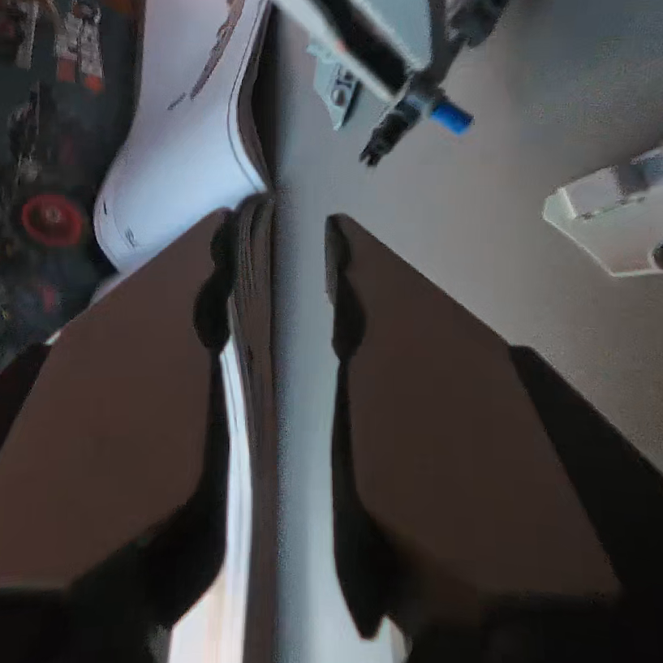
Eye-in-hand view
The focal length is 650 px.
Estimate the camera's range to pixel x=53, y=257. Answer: About 308 millimetres.
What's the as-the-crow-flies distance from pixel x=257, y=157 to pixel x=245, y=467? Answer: About 110 millimetres.
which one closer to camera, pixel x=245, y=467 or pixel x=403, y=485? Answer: Pixel x=403, y=485.
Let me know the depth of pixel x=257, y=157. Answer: About 235 millimetres.
